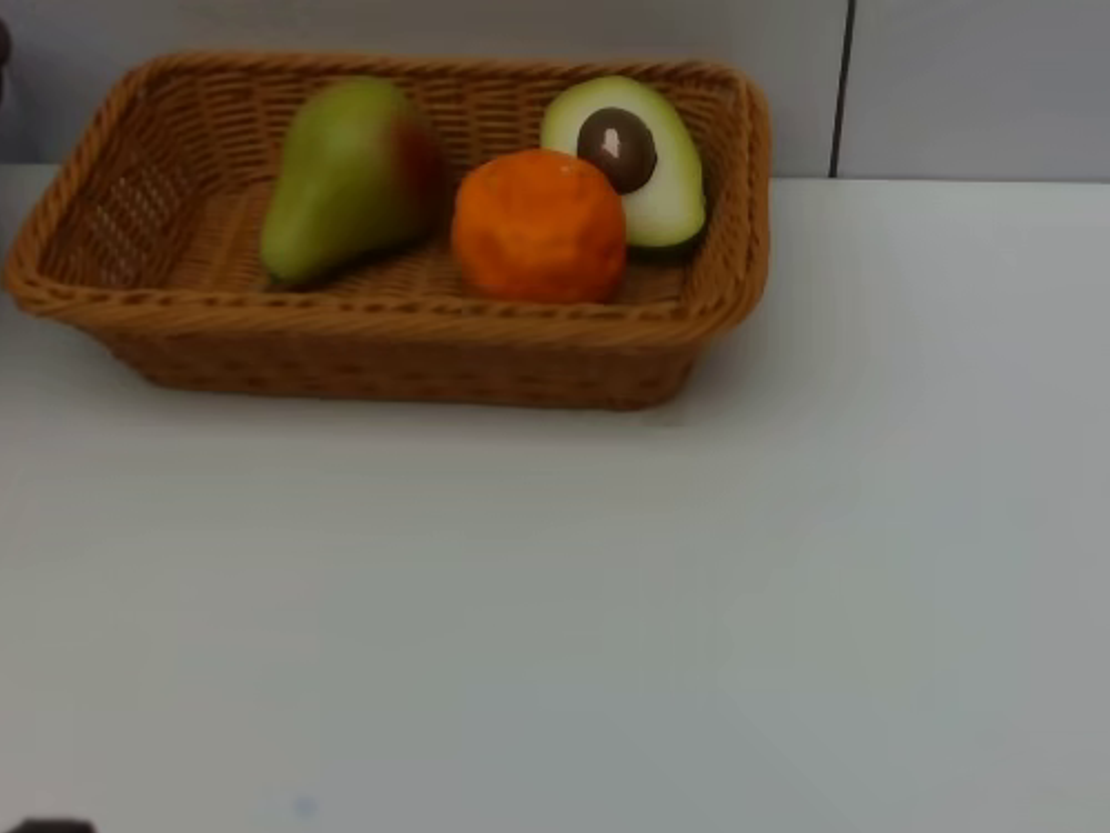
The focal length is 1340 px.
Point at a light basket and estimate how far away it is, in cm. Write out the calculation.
Pixel: (371, 358)
Edges: (26, 222), (770, 238)
Apparent size = sqrt((770 - 26)^2 + (238 - 222)^2) = 744 px
Physical size ≈ 29.6 cm
Depth = focal length * physical size / apparent size = 1340 * 29.6 / 744 = 53.3 cm
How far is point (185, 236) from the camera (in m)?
0.626
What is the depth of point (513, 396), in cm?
55.3
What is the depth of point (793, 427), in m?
0.551
